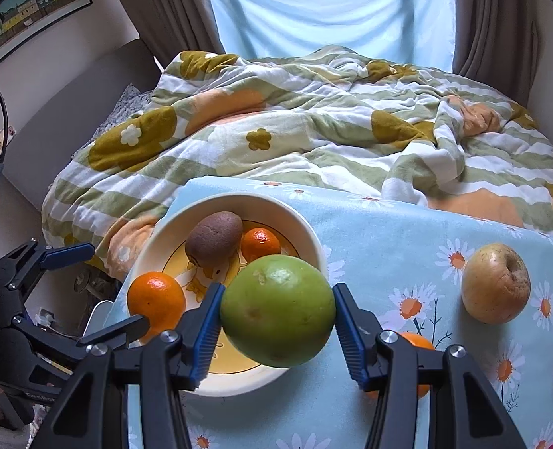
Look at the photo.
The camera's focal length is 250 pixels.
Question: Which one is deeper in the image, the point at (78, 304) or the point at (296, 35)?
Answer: point at (296, 35)

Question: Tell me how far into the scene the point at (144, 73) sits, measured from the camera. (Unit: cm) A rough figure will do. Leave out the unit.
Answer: 107

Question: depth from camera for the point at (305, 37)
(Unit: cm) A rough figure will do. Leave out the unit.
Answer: 105

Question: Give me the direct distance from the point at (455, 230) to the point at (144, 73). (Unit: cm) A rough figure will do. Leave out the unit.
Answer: 156

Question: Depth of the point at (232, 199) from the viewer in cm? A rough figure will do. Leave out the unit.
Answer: 26

